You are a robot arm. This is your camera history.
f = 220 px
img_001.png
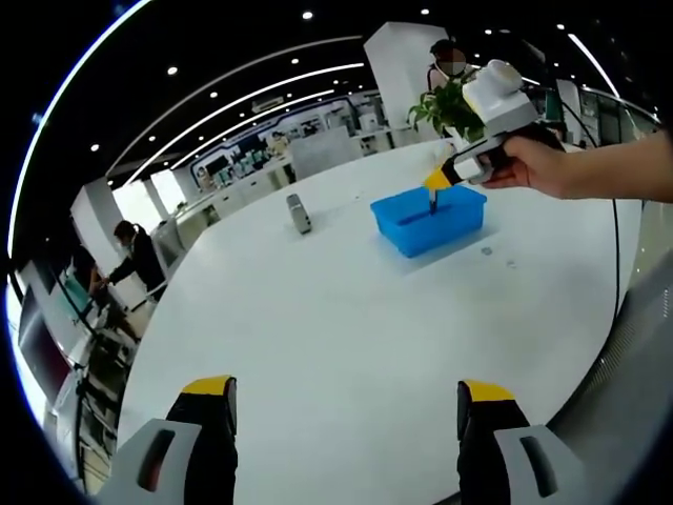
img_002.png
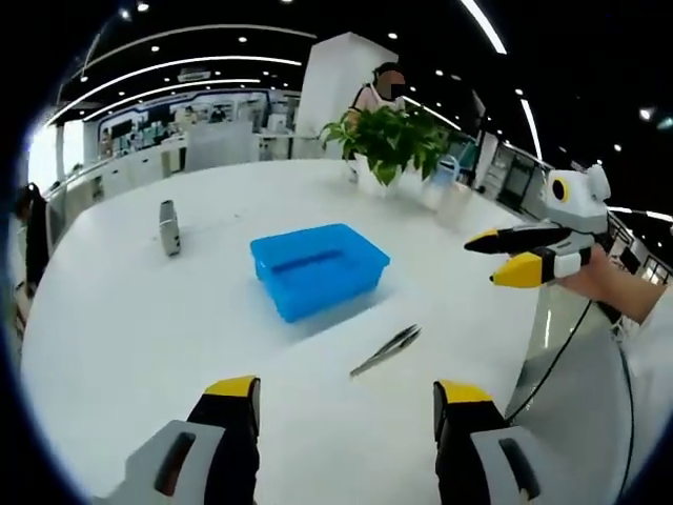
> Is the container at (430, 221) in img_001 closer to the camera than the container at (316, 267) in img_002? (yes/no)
yes
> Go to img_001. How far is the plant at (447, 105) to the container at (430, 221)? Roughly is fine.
0.5m
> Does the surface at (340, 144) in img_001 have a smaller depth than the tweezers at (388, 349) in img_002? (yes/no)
no
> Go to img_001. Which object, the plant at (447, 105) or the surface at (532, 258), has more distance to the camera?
the plant at (447, 105)
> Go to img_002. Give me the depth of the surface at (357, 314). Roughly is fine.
0.3m
